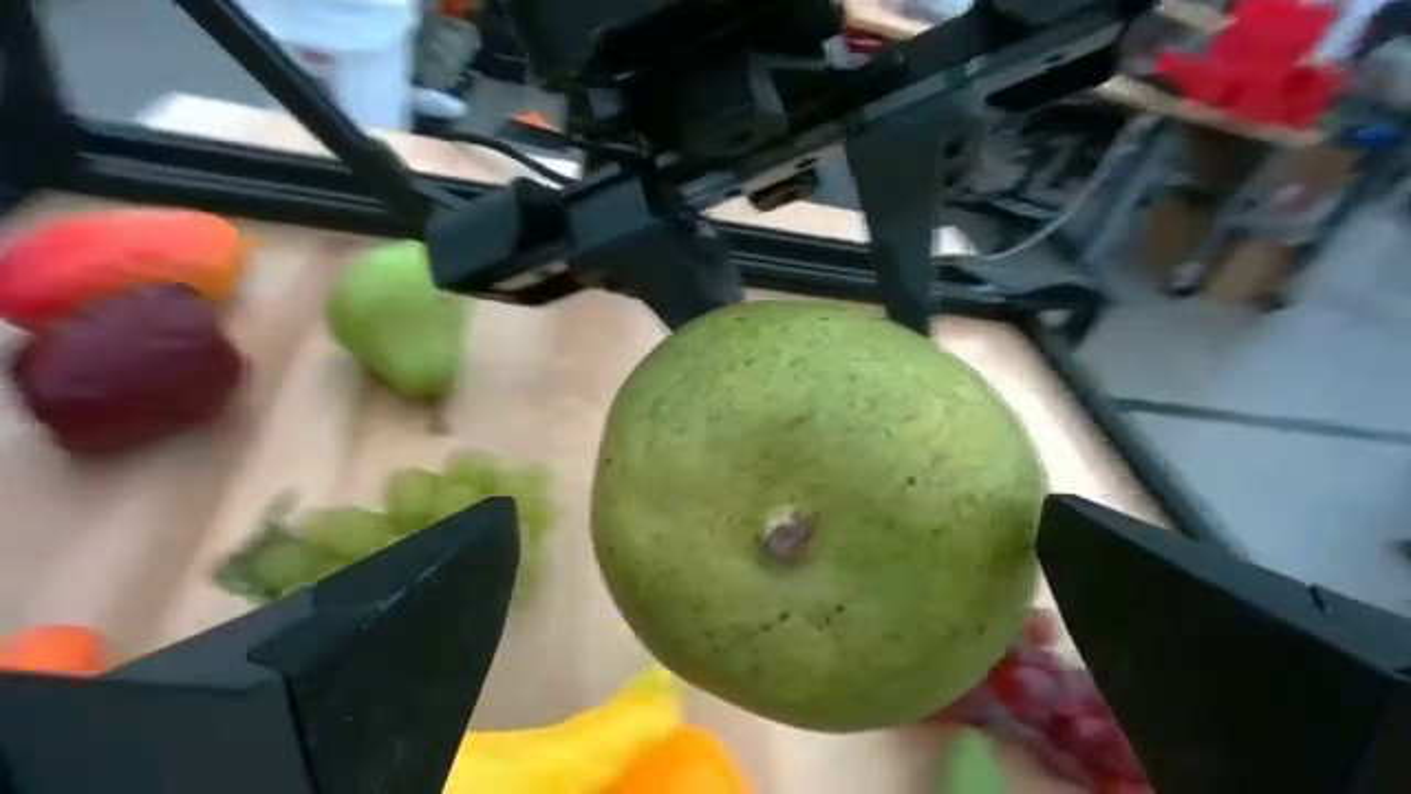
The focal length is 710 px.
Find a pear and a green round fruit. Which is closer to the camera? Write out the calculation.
Pear: at (393, 318), depth ~ 36.5 cm
Green round fruit: at (821, 481), depth ~ 11.0 cm
Depths: 11.0 < 36.5
Closer to the camera: green round fruit
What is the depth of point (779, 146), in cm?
18.0
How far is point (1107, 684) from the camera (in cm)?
9.1
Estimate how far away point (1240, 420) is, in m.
2.380
